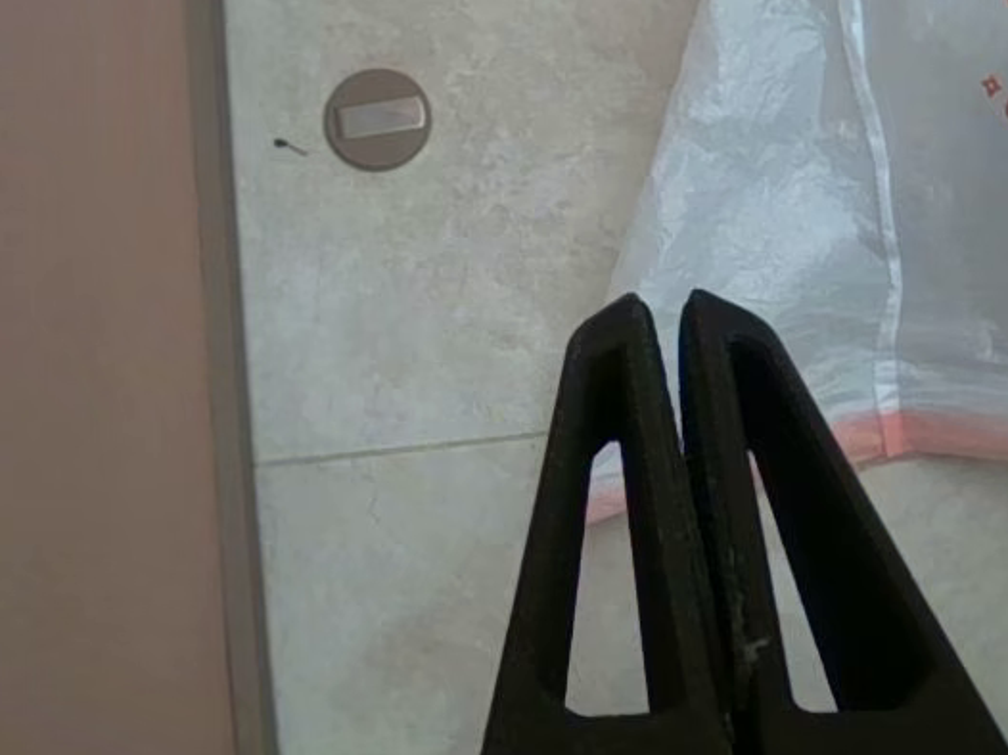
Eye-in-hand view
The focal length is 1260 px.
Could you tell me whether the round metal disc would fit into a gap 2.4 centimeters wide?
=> Nope.
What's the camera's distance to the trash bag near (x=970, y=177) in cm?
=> Roughly 57.6 centimeters from the viewpoint.
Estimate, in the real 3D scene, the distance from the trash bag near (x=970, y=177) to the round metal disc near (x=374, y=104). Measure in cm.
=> Roughly 32.4 centimeters in a straight line.
